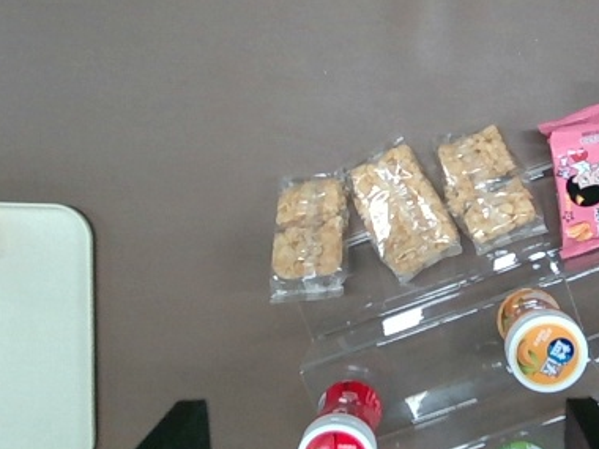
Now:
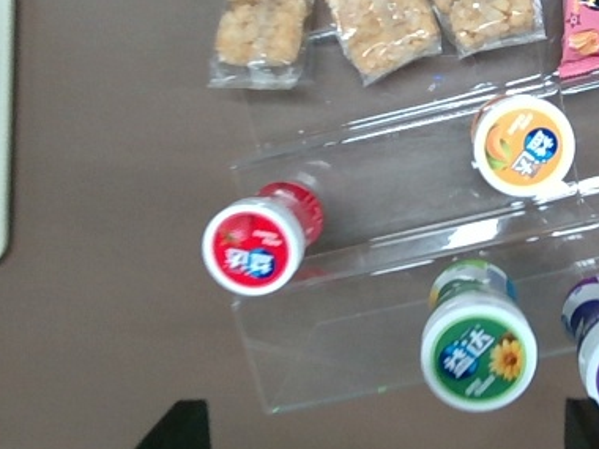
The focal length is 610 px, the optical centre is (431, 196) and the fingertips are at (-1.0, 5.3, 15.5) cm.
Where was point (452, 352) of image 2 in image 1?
out of view
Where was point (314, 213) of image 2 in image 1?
[375, 406]
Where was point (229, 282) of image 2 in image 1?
out of view
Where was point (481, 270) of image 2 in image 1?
out of view
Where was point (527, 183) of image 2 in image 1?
[553, 382]
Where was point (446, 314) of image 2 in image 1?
out of view
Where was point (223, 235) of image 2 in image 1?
out of view
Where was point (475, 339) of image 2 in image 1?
out of view
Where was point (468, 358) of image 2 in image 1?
out of view
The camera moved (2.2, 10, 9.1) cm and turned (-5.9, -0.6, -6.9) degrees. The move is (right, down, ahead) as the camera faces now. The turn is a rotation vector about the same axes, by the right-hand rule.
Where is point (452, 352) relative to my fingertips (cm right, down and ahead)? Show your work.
Same point in image 1: out of view, so can't triangulate
Estimated depth ≈ 28.5 cm
Right of the camera = (x - centre x) · depth / focal length = (452 - 431) · 28.5 / 610 = 1.0 cm
Down from the camera = (y - centre y) · depth / focal length = (352 - 196) · 28.5 / 610 = 7.3 cm
From the fingertips = (right, down, depth) - fingertips = (1.0, 7.3, 28.5) - (-1.0, 5.3, 15.5) = (2.0, 2.0, 13.0) cm
Between the fingers? no
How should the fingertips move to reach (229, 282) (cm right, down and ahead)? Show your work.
Same point in image 1: out of view, so can't triangulate
Estimated depth ≈ 34.8 cm
Right of the camera = (x - centre x) · depth / focal length = (229 - 431) · 34.8 / 610 = -11.5 cm
Down from the camera = (y - centre y) · depth / focal length = (282 - 196) · 34.8 / 610 = 4.9 cm
From the fingertips = (right, down, depth) - fingertips = (-11.5, 4.9, 34.8) - (-1.0, 5.3, 15.5) = (-10.5, -0.4, 19.3) cm
Between the fingers? no
